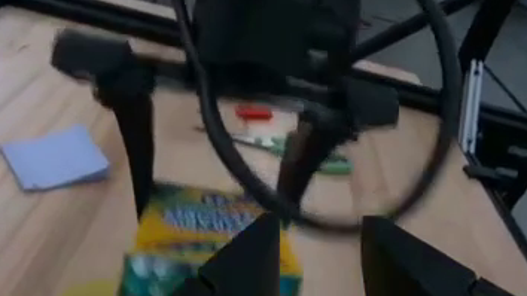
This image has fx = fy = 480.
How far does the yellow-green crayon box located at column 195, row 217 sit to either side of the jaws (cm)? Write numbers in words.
left: five centimetres

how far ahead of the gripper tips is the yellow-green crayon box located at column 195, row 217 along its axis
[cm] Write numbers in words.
twelve centimetres

